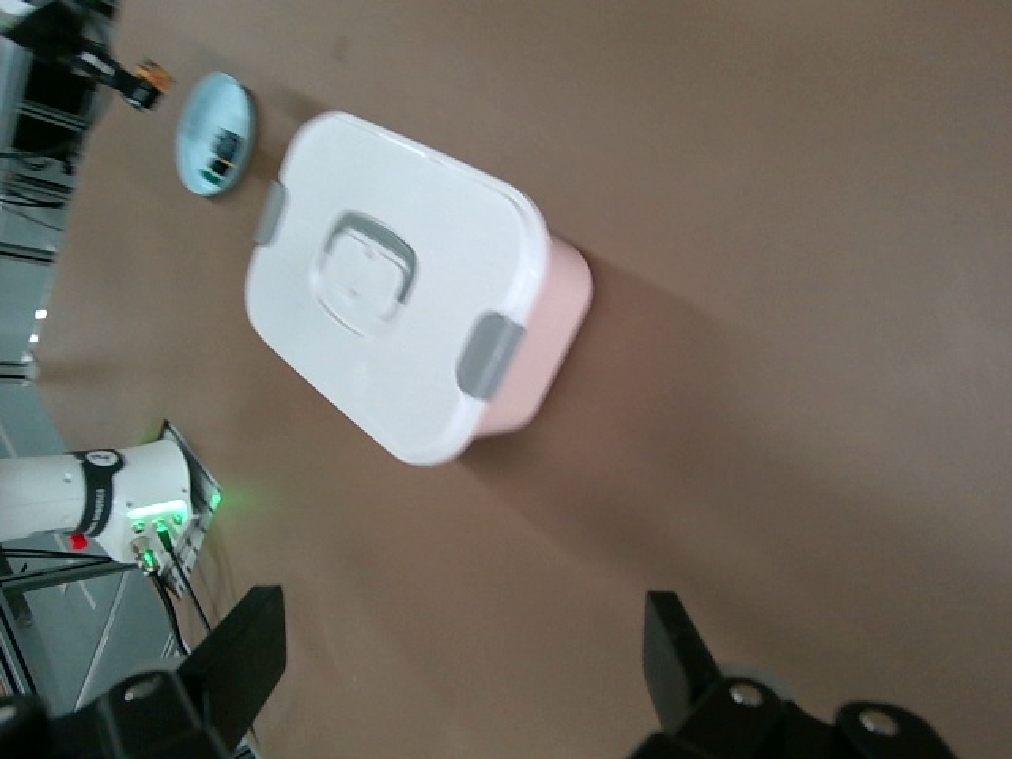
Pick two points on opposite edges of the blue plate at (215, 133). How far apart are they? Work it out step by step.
Real size ≈ 18.4 cm
Edges: (205, 194), (226, 74)
Apparent size = √((226 - 205)² + (194 - 74)²) = 122 px
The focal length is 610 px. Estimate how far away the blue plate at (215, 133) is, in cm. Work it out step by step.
Distance from the camera = focal length × real size / apparent size = 610 × 18.4 / 122 = 92.0 cm
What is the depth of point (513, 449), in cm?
62.7
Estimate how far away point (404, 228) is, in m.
0.518
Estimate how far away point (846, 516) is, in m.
0.460
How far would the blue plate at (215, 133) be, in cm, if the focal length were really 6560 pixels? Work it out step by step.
Distance from the camera = focal length × real size / apparent size = 6560 × 18.4 / 122 = 989.4 cm
